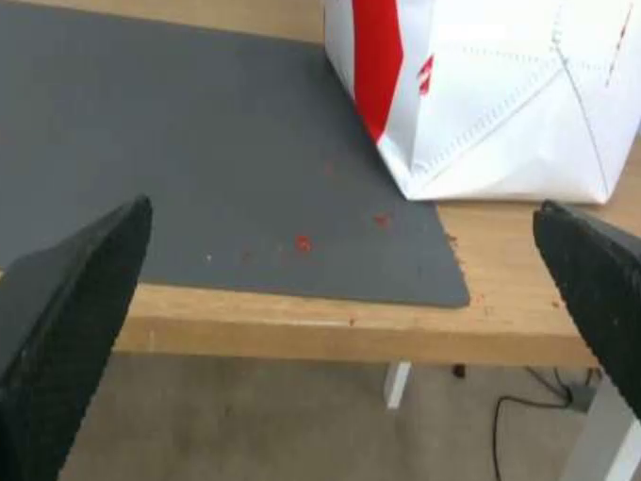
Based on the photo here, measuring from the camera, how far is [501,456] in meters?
1.228

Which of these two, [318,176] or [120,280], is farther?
[318,176]

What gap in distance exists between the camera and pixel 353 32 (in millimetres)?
346

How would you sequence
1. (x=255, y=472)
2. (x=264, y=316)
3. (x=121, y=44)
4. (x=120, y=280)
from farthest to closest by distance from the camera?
(x=255, y=472)
(x=121, y=44)
(x=264, y=316)
(x=120, y=280)

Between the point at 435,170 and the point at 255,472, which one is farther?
the point at 255,472

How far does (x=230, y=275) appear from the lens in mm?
245

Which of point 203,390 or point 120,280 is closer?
point 120,280

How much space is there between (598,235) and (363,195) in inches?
8.84

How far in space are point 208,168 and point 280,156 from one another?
0.187 feet

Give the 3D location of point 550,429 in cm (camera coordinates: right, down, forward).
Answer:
(65.7, 40.3, 132.2)

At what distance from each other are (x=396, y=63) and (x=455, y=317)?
0.141 m

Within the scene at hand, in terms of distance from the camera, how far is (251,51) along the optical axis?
1.657 feet

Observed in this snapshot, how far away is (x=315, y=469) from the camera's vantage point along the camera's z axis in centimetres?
109.2

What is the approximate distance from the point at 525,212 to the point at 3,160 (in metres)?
0.371

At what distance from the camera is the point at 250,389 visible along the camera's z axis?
120.1 centimetres

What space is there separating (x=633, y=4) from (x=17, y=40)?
0.535 m

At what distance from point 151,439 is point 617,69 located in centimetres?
105.1

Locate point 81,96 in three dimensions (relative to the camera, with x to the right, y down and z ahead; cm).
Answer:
(-20.3, -9.2, 37.3)

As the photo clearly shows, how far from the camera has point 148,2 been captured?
587mm

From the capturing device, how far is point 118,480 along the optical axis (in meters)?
0.981

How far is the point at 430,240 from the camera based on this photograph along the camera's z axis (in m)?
0.296

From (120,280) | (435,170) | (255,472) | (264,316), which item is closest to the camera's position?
(120,280)

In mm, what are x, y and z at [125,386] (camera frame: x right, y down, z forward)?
(-491, 275, 1137)
